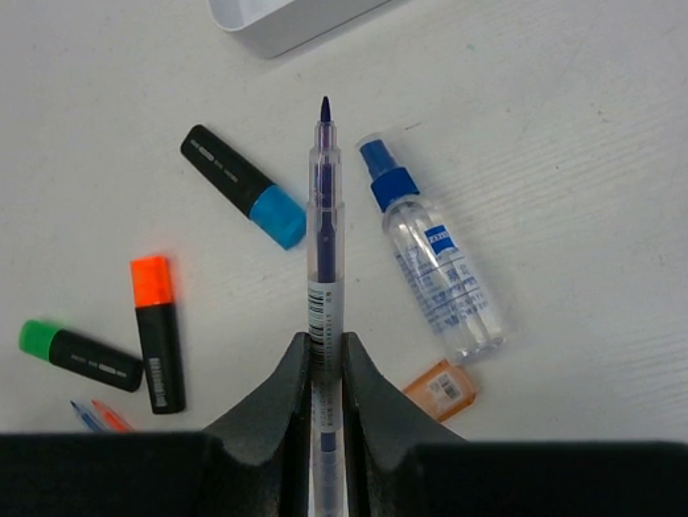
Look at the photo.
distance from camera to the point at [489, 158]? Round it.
The scene depth at the point at [489, 158] is 28 cm.
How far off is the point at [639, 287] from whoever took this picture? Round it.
Seen from the camera, the point at [639, 287] lies at a depth of 26 cm.
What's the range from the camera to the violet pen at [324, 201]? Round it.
The image puts the violet pen at [324, 201] at a depth of 13 cm.
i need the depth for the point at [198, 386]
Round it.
Looking through the camera, the point at [198, 386] is about 34 cm away.
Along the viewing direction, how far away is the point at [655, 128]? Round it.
Measured from the camera, the point at [655, 128] is 26 cm away.
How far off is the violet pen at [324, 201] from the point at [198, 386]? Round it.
A straight line from the point at [198, 386] to the violet pen at [324, 201] would be 25 cm long.
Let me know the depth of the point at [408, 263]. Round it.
The distance from the camera to the point at [408, 263] is 27 cm.
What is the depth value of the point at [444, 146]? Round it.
The point at [444, 146] appears at a camera distance of 29 cm.
